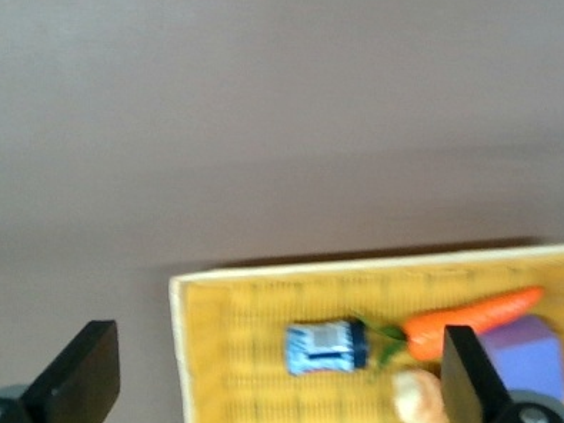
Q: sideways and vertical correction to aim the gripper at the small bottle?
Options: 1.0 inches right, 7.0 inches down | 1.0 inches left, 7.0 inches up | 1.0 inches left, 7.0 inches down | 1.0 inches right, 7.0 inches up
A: 1.0 inches right, 7.0 inches down
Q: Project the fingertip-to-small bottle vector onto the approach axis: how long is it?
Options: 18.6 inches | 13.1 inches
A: 13.1 inches
